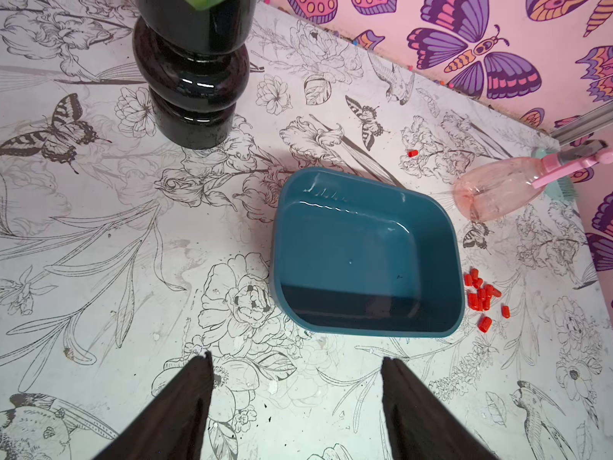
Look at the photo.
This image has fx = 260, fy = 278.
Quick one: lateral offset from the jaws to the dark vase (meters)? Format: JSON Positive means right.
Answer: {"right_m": -0.088}
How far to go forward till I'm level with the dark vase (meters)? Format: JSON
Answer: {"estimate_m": 0.189}
